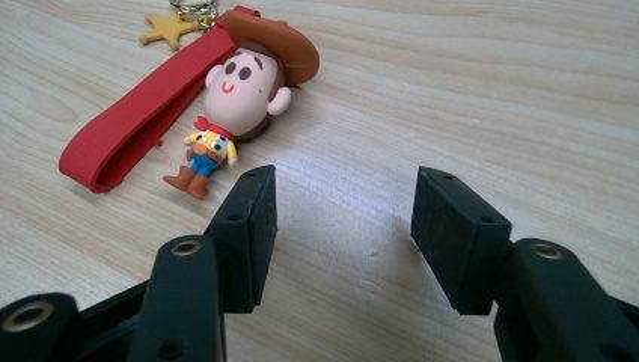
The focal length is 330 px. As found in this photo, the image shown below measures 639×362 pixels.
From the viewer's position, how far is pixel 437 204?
0.274 feet

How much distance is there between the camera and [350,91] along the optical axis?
14.1cm

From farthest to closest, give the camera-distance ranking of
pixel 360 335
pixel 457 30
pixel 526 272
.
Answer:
pixel 457 30 → pixel 360 335 → pixel 526 272

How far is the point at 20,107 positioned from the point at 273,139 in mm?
112

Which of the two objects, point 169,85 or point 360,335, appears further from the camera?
point 169,85

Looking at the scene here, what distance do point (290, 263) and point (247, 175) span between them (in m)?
0.033

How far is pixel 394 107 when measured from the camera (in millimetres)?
136

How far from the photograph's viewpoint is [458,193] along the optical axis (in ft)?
0.266

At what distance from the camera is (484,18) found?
16.1 cm

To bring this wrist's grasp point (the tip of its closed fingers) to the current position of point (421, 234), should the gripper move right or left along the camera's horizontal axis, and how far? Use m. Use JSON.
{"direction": "right", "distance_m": 0.023}

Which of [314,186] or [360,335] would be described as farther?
[314,186]

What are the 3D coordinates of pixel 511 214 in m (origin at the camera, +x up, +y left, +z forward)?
(-0.011, -0.067, 0.113)

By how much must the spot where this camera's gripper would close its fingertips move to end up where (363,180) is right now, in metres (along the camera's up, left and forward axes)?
(0.009, -0.008, 0.008)

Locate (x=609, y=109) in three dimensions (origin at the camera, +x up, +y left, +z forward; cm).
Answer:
(3.0, -12.1, 13.4)

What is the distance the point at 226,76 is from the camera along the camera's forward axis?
4.53 inches

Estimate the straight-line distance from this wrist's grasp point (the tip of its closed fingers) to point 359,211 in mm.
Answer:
6

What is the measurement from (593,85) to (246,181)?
15.3cm

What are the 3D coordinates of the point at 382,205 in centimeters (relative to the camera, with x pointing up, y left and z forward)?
(-0.8, -2.3, 11.6)

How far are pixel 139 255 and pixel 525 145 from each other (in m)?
0.147

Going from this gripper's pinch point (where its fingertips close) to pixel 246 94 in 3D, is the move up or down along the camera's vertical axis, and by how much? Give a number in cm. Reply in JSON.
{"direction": "up", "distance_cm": 3.9}

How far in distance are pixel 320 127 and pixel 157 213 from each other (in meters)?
0.069

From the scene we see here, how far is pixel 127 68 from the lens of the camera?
150 millimetres

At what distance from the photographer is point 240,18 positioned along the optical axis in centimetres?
11.4

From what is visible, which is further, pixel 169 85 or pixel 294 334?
pixel 169 85

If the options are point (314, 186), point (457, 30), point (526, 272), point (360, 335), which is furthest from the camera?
point (457, 30)

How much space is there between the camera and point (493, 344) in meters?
0.094

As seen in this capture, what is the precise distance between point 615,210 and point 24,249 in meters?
0.204
